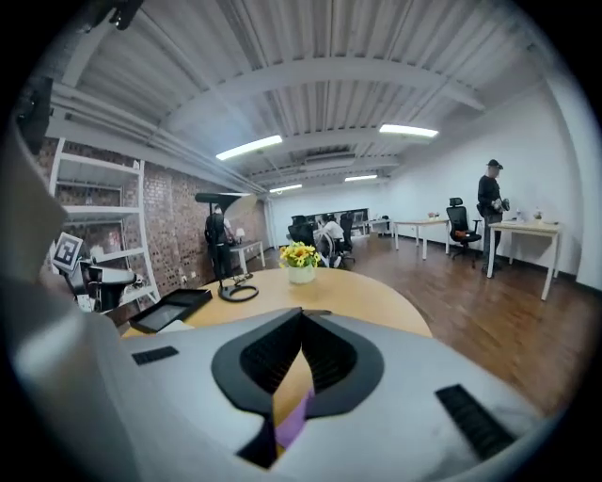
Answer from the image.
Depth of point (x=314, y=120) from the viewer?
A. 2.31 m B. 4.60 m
A. 2.31 m
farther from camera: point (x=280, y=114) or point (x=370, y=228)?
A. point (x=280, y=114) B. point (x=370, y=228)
B. point (x=370, y=228)
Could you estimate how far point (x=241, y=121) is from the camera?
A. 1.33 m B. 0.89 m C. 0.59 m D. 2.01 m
D. 2.01 m
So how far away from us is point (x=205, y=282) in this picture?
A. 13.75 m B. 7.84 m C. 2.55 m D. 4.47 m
C. 2.55 m
